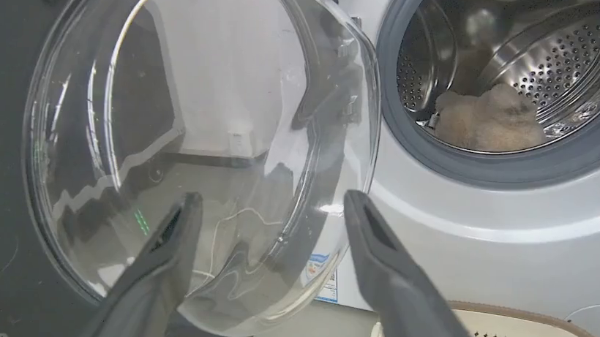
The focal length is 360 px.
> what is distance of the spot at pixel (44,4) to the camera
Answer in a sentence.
Its depth is about 17.4 centimeters.
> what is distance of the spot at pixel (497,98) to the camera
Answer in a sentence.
Its depth is about 61.1 centimeters.
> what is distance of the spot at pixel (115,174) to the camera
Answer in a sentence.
Its depth is about 20.2 centimeters.
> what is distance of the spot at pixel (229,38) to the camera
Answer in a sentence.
Its depth is about 24.9 centimeters.
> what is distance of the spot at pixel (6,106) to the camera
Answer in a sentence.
Its depth is about 16.9 centimeters.
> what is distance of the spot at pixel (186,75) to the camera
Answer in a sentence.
Its depth is about 23.0 centimeters.
